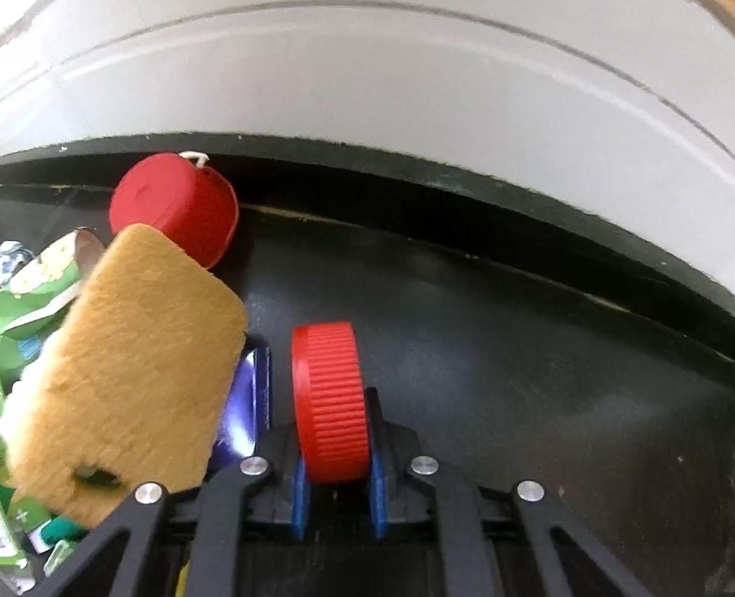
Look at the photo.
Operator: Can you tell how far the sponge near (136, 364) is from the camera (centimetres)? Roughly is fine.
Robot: It's roughly 9 centimetres from the lens.
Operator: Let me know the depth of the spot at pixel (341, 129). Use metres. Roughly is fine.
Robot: 0.15 metres, roughly.
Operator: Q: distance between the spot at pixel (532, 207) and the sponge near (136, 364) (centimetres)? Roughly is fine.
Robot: About 17 centimetres, straight-line.
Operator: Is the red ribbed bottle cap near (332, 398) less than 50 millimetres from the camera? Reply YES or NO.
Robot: NO
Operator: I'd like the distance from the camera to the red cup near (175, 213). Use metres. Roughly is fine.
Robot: It's about 0.13 metres away.
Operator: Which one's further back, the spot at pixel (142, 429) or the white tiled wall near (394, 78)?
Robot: I'd go with the white tiled wall near (394, 78).
